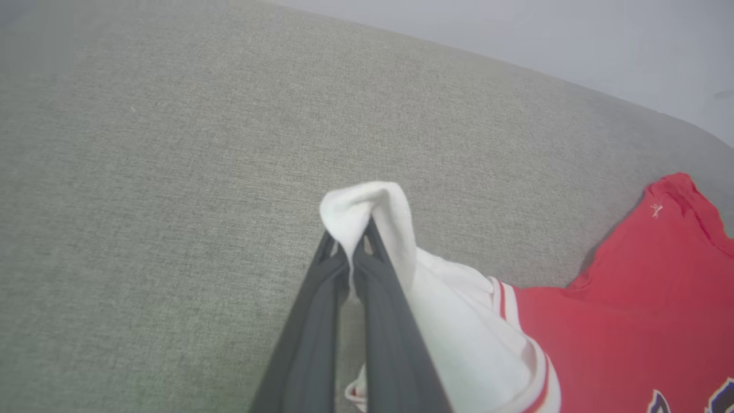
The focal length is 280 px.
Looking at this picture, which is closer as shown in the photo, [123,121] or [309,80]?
[123,121]

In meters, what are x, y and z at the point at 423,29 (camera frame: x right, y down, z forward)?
(0.113, -0.324, 0.543)

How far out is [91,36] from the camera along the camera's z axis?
25.3cm

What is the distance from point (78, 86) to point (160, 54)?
71mm

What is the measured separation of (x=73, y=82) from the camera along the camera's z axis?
0.697 feet

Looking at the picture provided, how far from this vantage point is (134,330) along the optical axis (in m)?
0.135

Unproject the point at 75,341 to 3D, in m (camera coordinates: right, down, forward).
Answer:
(-0.140, 0.071, 0.128)

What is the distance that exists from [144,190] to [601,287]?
1.043ft

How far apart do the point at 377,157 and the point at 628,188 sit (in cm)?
26.2

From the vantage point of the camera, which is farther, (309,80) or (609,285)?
(309,80)

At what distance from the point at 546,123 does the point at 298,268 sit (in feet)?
1.008

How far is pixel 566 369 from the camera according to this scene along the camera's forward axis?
158 millimetres

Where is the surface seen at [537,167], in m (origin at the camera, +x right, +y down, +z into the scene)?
(0.159, -0.026, 0.259)

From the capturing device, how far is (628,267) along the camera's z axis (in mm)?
213

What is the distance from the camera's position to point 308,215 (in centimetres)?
18.5

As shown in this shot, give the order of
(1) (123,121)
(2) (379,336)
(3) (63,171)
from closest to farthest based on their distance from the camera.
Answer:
(2) (379,336)
(3) (63,171)
(1) (123,121)

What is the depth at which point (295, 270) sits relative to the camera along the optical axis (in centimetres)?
16.6

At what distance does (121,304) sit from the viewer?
139 millimetres

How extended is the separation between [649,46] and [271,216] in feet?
2.561

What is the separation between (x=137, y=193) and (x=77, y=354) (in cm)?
8.9

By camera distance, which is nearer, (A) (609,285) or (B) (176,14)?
(A) (609,285)

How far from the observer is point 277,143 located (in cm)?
21.2

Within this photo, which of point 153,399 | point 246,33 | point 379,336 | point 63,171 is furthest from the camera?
point 246,33
